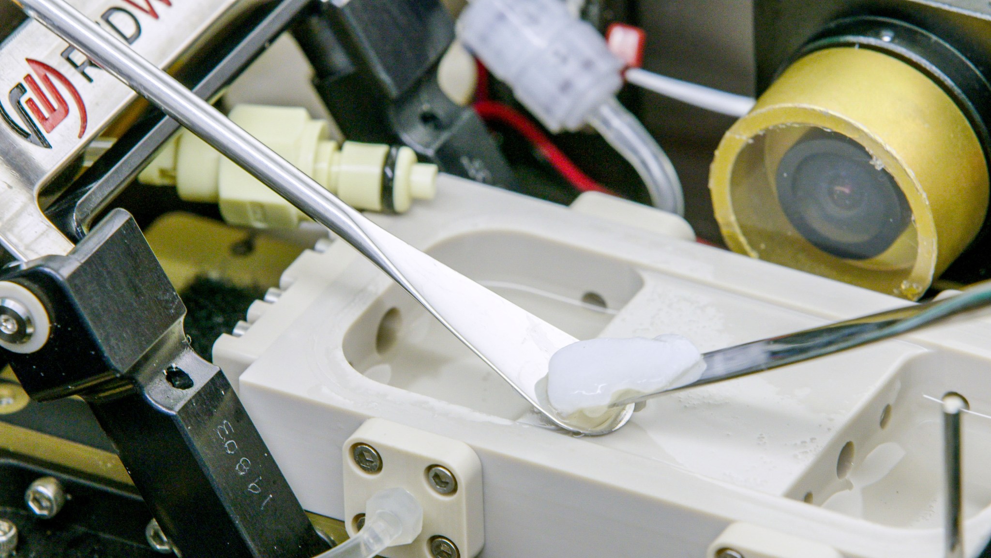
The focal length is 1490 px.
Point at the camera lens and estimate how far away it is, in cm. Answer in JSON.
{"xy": [840, 196], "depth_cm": 20.7}
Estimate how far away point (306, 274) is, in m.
0.21
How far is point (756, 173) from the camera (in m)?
0.21
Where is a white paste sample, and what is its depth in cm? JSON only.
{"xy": [618, 370], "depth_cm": 17.8}
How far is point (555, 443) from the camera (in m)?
0.18
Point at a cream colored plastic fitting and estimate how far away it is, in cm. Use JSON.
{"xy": [299, 149], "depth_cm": 22.0}
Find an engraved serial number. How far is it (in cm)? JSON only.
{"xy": [241, 462], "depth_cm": 18.4}
